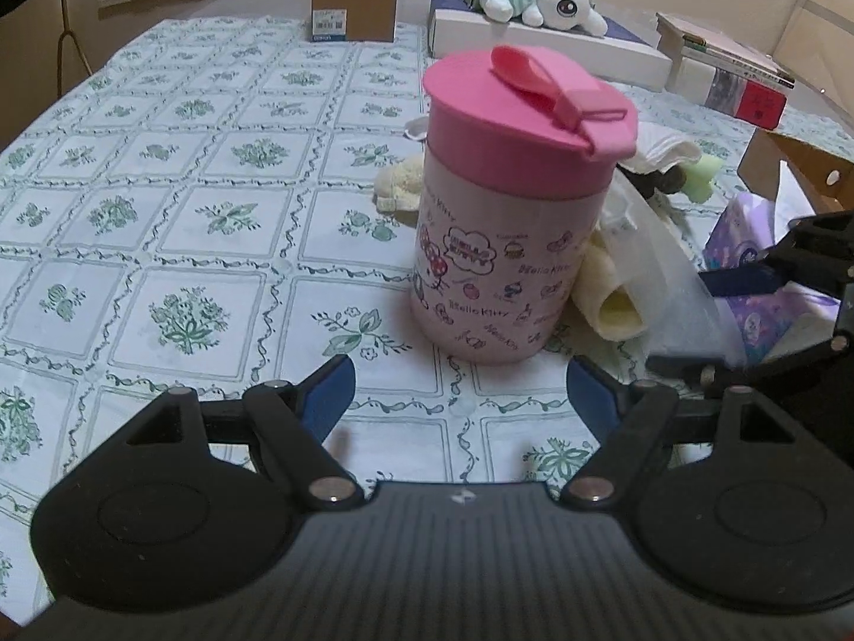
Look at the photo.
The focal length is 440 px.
(1) How wide should I open the fingers to get around the pink tumbler? Report lengths in cm. Answer in a sentence.
Solution: The breadth of the pink tumbler is about 7.6 centimeters.
(2) I'm trying to tell which is farther from the camera, the purple tissue box or the pink tumbler. Answer in a sentence.
Solution: Of the purple tissue box and the pink tumbler, the one sitting further away is the purple tissue box.
(3) How far do you reckon the purple tissue box at pixel (741, 234) is from the pink tumbler at pixel (527, 137)? Report lengths in cm. Answer in a sentence.
Solution: The purple tissue box at pixel (741, 234) and the pink tumbler at pixel (527, 137) are 21.8 centimeters apart.
